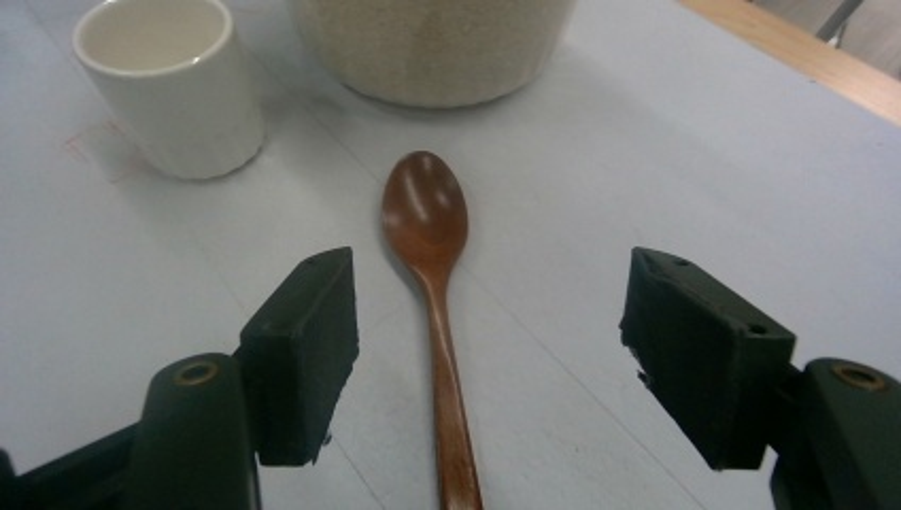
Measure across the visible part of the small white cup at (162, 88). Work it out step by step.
Actual size ≈ 6.3 cm
Edges: (112, 114), (242, 50)
Apparent size = √((242 - 112)² + (114 - 50)²) = 145 px
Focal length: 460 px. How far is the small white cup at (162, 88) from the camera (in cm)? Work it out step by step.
Distance from the camera = focal length · actual size / apparent size = 460 · 6.3 / 145 = 20.0 cm
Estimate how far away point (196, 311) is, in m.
0.20
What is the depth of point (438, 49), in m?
0.22
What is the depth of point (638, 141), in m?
0.28
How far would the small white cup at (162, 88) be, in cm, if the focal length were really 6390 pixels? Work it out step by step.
Distance from the camera = focal length · actual size / apparent size = 6390 · 6.3 / 145 = 277.6 cm
